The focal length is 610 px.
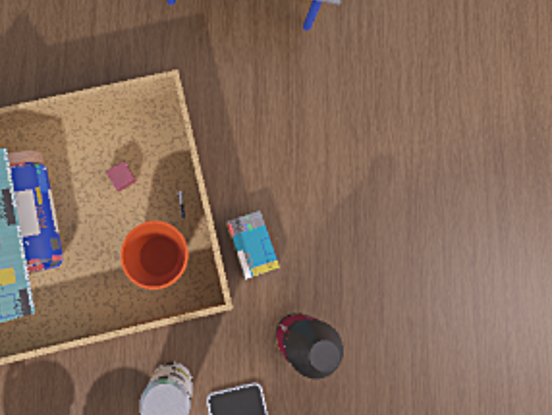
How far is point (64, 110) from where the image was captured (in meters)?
0.776

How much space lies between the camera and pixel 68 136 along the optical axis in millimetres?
799

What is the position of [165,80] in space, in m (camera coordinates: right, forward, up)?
(-0.141, 0.758, 0.162)

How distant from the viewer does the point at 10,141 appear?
2.589 feet

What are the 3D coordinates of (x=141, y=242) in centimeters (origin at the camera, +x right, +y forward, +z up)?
(-17.2, 77.5, -4.3)

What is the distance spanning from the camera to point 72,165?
2.610 ft

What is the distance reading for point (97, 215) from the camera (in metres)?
0.793

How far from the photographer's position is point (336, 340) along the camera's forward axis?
2.216 ft

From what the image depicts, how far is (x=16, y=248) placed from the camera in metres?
0.676

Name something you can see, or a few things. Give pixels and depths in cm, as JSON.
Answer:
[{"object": "cup", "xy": [153, 255], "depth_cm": 78.9}]

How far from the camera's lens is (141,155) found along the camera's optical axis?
0.807 m
